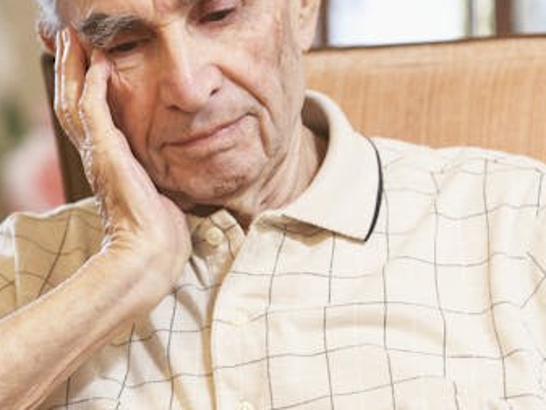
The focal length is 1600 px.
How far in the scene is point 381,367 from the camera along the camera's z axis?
1.49 meters

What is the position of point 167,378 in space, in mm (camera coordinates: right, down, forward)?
(-102, 168, 1549)

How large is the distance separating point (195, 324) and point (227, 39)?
0.28 metres

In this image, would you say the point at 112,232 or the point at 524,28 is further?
the point at 524,28

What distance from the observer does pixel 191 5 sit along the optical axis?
1.53 metres

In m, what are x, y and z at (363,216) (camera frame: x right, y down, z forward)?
(0.09, 0.01, 1.58)

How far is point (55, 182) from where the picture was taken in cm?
330

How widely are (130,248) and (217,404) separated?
0.17 m

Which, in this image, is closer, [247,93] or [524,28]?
[247,93]

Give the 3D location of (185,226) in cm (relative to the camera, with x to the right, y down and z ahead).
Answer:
(-9, 2, 157)

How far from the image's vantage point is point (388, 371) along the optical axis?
149 centimetres

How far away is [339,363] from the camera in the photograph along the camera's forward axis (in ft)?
4.93

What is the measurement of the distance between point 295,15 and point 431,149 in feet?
0.69

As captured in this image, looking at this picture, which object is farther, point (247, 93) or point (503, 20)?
point (503, 20)

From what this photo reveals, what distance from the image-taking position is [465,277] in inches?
60.9

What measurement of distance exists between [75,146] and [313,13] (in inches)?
11.9

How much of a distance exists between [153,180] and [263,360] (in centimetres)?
23

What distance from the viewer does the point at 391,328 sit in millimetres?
1522

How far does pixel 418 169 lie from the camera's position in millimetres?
1661

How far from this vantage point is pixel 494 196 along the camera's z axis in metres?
1.59

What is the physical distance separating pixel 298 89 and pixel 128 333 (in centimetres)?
30
